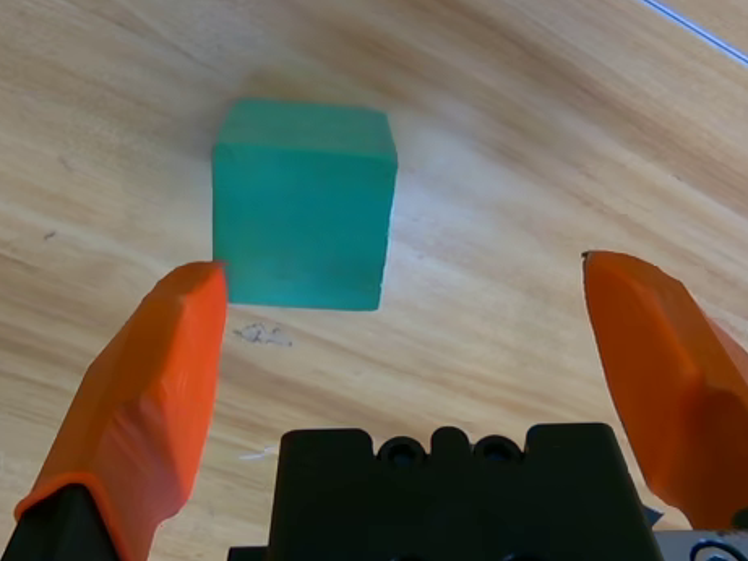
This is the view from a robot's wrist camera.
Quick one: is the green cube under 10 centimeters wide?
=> Yes
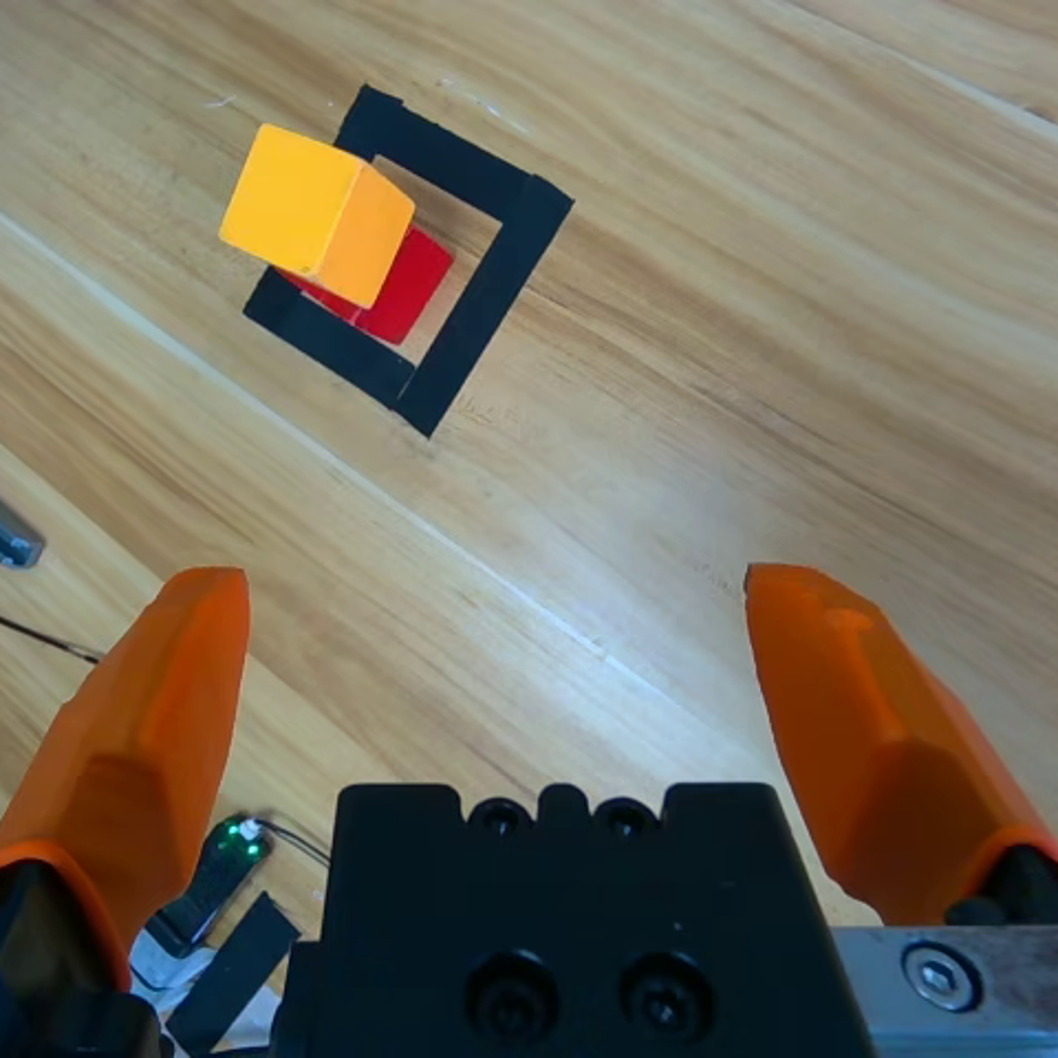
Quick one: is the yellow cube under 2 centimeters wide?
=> No
